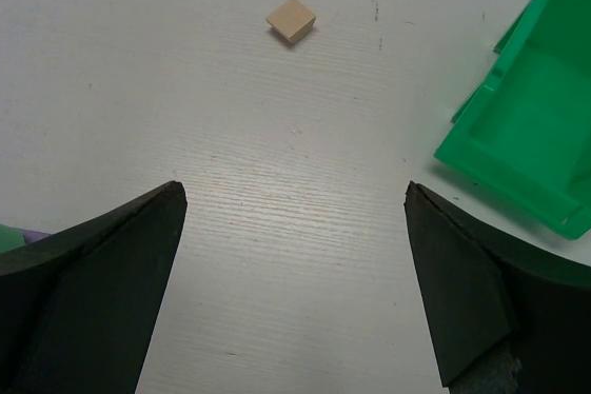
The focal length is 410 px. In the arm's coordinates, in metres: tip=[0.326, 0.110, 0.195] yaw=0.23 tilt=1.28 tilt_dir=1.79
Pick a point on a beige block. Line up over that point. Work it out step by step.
Beige block: at (292, 20)
Going straight down, the gripper lands at: (296, 258)
Offset right in the picture ≈ -0.008 m
Offset up in the picture ≈ 0.204 m
Picture right, in the arm's axes = (cos(yaw), sin(yaw)) = (cos(0.23), sin(0.23)) = (0.974, 0.228)
Picture up, in the arm's axes = (-sin(yaw), cos(yaw)) = (-0.228, 0.974)
Move = offset right × picture right + offset up × picture up = -0.008 × (0.974, 0.228) + 0.204 × (-0.228, 0.974) = (-0.054, 0.197) m
Target = tip + move = (0.326, 0.110) + (-0.054, 0.197) = (0.272, 0.307) m
Length of the move = √((-0.054)² + 0.197²) = 0.204 m
Lined up to begin with (within 0.02 m)? 0.204 ≥ 0.02, so no
